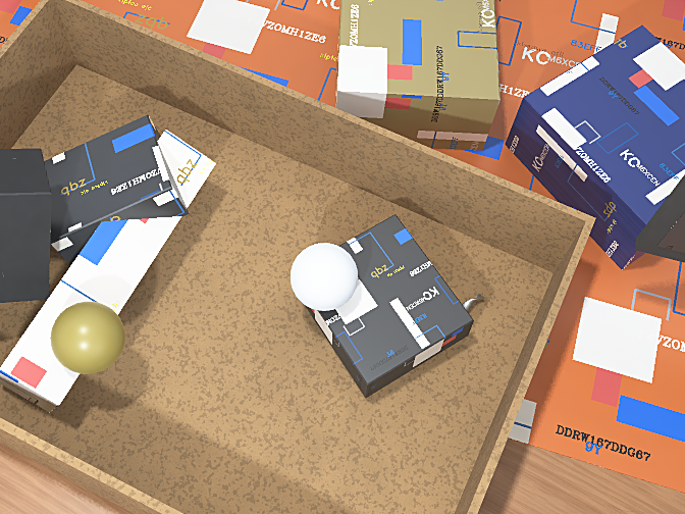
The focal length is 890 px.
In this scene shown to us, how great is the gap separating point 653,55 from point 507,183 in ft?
0.53

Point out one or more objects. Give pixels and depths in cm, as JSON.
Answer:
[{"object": "ball", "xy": [323, 276], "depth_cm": 50.0}, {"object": "box", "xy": [618, 136], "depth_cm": 57.4}]

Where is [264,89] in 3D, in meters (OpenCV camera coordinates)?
(-0.049, -0.106, 0.560)

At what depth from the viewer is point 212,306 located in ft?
1.85

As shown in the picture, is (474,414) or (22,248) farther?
(474,414)

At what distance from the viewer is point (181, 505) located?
0.51 m

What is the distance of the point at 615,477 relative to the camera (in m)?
0.54

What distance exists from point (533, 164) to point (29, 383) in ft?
1.18

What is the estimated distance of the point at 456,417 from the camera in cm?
54.2

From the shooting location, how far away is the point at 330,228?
595mm

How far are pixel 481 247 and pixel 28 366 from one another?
29.6 cm

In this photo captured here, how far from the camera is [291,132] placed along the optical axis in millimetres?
589

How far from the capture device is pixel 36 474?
1.696ft

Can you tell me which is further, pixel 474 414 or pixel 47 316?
pixel 474 414

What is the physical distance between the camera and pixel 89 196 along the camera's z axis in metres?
0.53

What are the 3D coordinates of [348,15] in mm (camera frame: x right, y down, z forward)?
(4, -164, 601)

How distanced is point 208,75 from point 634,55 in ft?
0.94
